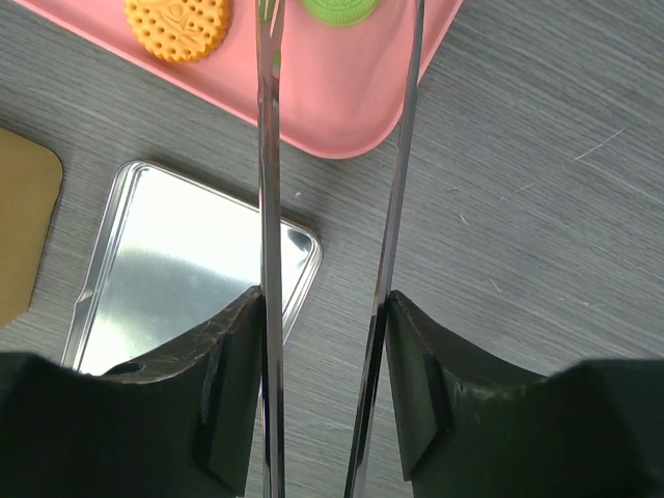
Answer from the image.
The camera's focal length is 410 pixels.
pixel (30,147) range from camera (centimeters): 20.8
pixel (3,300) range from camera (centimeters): 22.0
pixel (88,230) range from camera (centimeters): 23.5
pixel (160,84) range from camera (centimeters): 20.8
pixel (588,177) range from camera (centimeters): 22.4
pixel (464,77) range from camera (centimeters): 20.7
